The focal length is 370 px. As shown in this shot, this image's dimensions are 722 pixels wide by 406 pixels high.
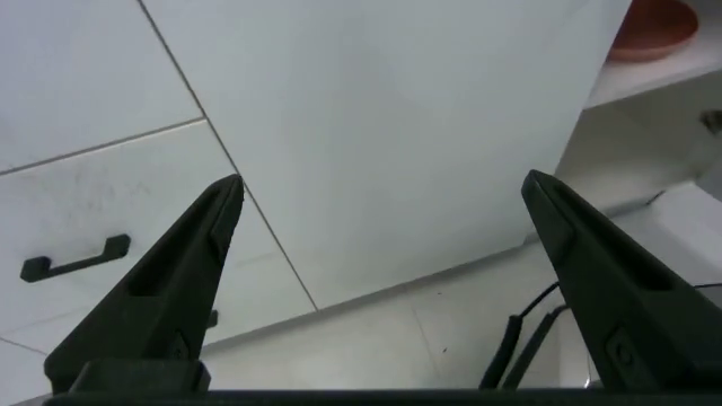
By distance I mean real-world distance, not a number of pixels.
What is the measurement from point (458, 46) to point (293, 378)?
2.031ft

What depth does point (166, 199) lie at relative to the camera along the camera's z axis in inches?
12.91

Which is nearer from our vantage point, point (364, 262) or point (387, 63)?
point (387, 63)

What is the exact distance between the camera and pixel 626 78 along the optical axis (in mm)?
452

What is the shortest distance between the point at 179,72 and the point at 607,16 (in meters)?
0.359

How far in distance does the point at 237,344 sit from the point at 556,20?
723 mm

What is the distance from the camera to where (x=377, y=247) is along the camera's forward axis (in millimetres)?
509

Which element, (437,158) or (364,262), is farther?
(364,262)

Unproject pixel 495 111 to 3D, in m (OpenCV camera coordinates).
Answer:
(0.137, -0.097, 0.370)

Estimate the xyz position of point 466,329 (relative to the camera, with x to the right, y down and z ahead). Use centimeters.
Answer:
(19.9, 22.9, 68.2)

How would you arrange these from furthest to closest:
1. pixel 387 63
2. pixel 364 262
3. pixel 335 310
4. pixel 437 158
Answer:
pixel 335 310 → pixel 364 262 → pixel 437 158 → pixel 387 63

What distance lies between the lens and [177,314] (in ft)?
0.265

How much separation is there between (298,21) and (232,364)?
2.156 feet

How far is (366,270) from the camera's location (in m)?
0.550

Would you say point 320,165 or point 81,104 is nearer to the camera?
point 81,104

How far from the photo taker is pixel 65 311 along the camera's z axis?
0.433 meters

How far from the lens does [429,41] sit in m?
0.284

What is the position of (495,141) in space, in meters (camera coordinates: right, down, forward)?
(0.152, -0.073, 0.409)

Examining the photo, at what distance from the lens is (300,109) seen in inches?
11.65

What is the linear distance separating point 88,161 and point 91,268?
161mm

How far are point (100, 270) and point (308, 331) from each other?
41.3 cm

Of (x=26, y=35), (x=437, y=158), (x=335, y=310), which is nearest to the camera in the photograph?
(x=26, y=35)

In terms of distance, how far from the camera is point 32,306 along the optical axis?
412 millimetres
